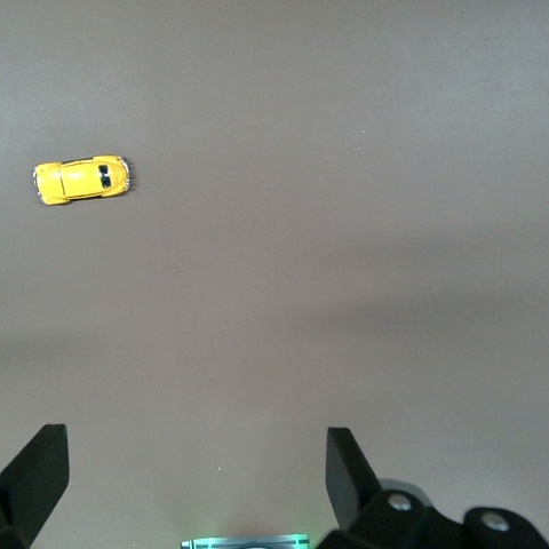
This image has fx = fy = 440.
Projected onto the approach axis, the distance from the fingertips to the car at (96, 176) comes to 35 centimeters.
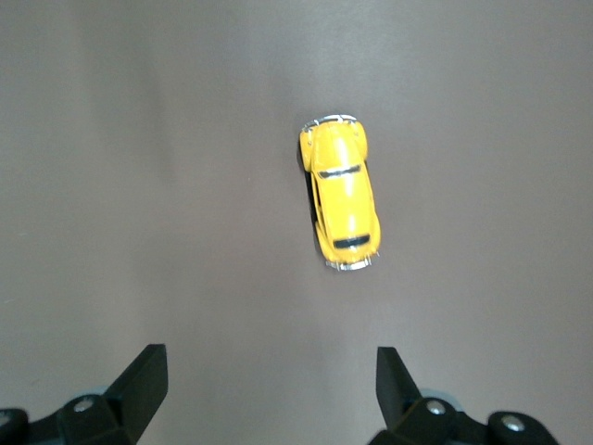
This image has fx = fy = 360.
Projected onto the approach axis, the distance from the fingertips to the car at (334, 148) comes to 9 centimeters.
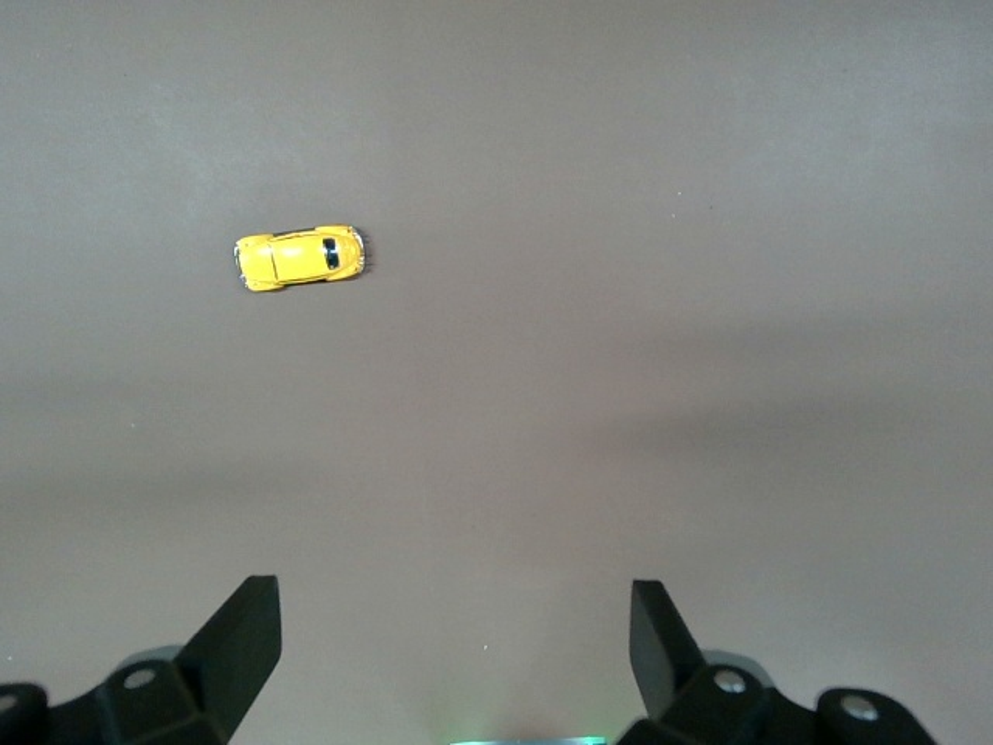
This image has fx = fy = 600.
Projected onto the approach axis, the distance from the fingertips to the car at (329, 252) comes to 35 centimeters.
